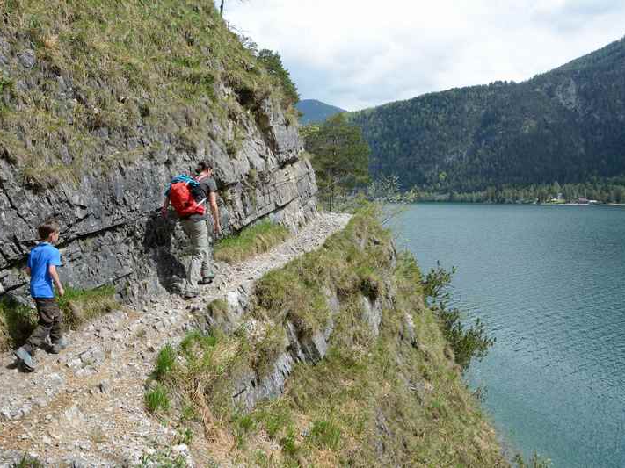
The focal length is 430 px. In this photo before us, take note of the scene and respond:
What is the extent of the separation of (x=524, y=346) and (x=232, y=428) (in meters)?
32.9

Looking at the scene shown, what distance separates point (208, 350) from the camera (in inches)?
320

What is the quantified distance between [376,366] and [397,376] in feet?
4.73

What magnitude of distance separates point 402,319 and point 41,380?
14065 millimetres

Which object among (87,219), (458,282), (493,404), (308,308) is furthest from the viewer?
(458,282)

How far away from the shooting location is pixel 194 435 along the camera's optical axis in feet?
22.0

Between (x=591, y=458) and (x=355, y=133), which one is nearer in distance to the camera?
(x=591, y=458)

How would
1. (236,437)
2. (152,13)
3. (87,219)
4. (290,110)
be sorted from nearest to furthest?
(236,437) → (87,219) → (152,13) → (290,110)

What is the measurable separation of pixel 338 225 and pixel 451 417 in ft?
30.0

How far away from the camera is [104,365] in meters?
7.13

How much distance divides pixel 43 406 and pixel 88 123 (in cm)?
615

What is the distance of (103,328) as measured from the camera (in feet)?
25.9

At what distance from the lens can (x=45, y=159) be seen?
27.0 feet

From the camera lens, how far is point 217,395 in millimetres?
7631

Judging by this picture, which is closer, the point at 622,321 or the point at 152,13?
the point at 152,13

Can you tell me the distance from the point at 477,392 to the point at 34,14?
2533 cm

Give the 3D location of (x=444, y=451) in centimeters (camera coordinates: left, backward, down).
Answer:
(-411, -1340, 679)

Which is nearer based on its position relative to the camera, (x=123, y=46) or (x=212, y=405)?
(x=212, y=405)

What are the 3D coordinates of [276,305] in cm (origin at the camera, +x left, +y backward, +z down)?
(90, -1069, 177)

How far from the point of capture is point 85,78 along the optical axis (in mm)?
10112

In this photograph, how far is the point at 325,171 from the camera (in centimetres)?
4013

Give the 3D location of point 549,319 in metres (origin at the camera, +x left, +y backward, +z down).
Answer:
(-21.78, -39.49, 7.82)

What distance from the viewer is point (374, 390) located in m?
11.6
